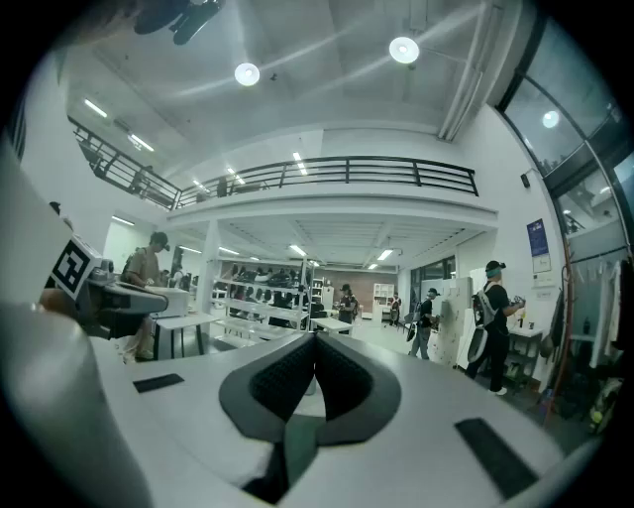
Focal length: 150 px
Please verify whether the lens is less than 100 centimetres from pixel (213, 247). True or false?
false
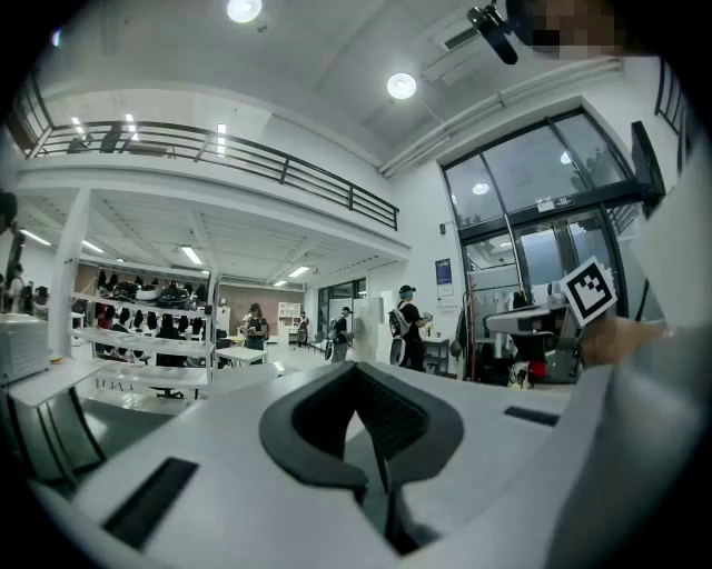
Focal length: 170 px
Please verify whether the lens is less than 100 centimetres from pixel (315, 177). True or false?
false
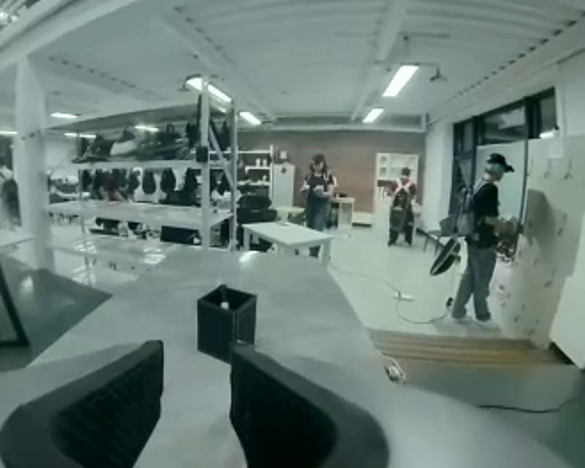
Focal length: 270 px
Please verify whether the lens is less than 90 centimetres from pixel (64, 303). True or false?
false
